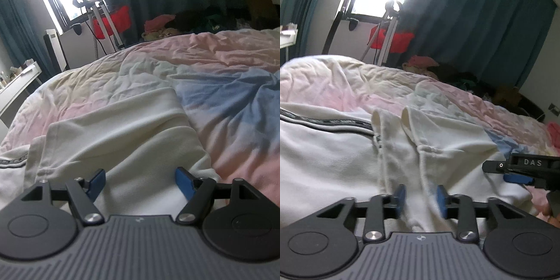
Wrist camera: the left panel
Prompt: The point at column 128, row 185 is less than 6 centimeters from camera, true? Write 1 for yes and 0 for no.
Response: 0

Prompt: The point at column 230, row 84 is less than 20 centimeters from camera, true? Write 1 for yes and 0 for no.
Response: 0

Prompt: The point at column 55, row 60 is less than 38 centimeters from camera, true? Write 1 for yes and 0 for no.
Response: 0

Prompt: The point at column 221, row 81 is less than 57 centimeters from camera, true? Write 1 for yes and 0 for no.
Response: 1

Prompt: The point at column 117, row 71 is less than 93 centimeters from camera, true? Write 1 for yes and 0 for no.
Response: 1

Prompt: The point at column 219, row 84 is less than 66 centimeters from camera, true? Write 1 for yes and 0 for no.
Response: 1

